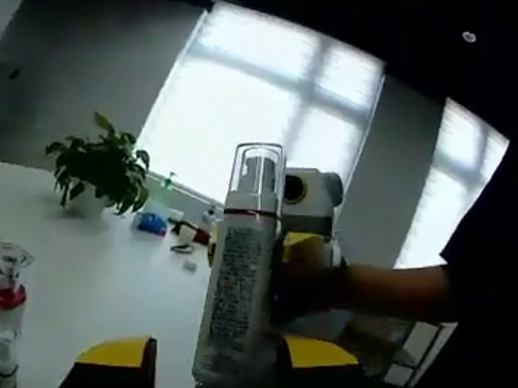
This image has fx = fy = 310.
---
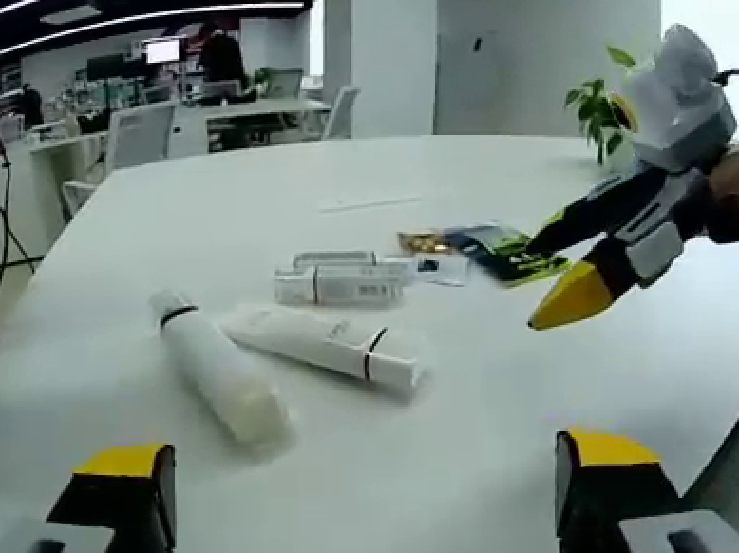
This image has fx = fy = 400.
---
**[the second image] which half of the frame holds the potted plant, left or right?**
Right

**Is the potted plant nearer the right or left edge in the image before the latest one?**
Left

